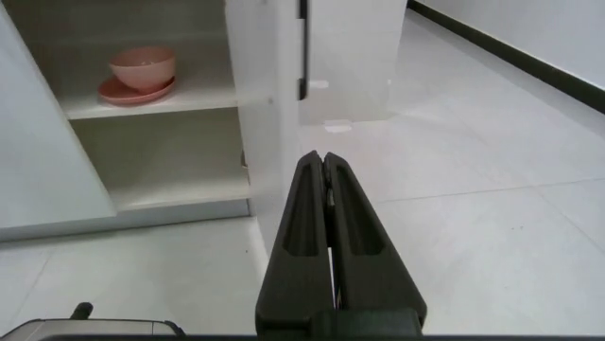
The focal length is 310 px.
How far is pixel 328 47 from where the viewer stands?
1165 millimetres

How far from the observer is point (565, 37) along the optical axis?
1.568m

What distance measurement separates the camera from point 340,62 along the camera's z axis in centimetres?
121.0

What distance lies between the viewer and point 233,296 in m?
0.762

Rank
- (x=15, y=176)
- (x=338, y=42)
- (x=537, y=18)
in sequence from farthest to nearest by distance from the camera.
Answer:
(x=537, y=18) → (x=338, y=42) → (x=15, y=176)

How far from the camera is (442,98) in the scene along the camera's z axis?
1461 mm

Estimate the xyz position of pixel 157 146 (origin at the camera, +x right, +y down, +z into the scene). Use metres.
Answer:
(-0.459, -0.086, 0.983)

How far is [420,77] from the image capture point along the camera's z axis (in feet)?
5.285

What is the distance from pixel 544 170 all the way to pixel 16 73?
1.515 metres

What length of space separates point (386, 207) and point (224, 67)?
63.4 centimetres

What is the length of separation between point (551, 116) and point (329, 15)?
1.089 meters

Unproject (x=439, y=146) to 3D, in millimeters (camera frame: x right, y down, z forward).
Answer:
(538, -105, 1203)

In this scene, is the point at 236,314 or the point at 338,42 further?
the point at 338,42

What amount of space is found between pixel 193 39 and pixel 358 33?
595 millimetres

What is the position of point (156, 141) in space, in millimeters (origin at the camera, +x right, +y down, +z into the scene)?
(-470, -103, 999)

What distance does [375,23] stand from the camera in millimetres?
1134

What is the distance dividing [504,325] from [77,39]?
4.692 ft

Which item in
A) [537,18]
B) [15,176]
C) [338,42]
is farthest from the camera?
[537,18]

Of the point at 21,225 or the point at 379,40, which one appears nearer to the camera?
the point at 21,225

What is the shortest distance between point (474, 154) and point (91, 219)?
1.303 meters

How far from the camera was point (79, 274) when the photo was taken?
31.83 inches

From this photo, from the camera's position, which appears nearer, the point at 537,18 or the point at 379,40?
the point at 379,40

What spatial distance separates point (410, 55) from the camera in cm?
179.9
